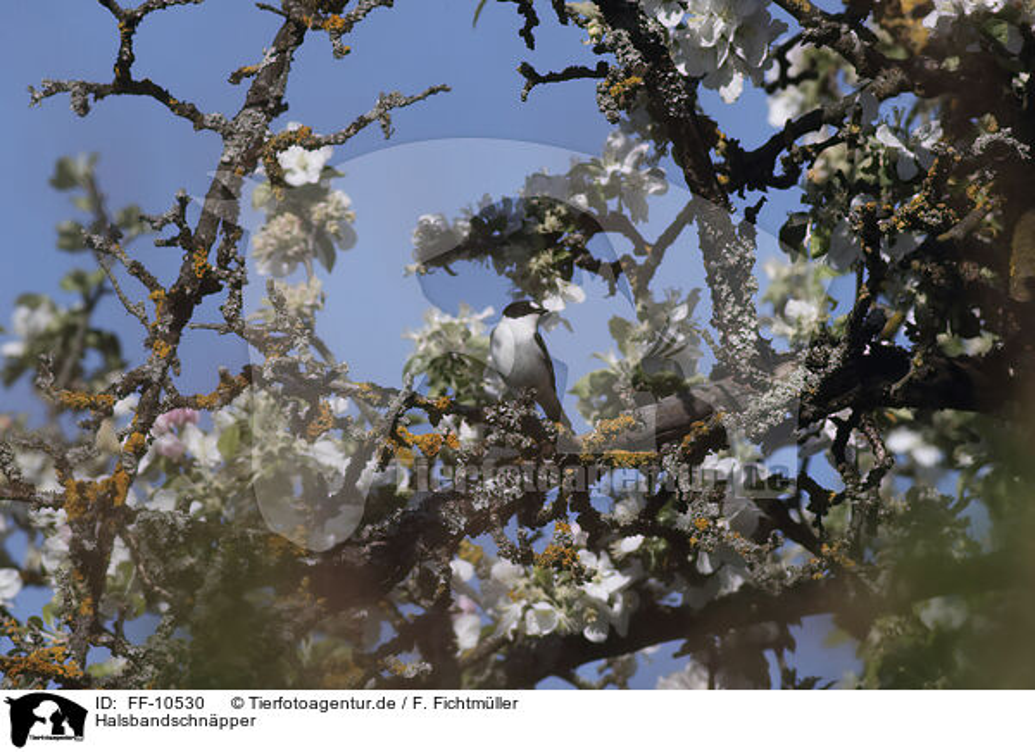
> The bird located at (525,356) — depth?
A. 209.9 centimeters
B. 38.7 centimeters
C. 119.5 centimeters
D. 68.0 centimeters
C
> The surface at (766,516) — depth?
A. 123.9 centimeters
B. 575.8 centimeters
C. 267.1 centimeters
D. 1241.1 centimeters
A
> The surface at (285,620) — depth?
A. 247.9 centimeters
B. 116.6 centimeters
B
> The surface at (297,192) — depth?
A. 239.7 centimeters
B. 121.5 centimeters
B
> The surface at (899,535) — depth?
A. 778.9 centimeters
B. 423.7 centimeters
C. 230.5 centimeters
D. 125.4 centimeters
D
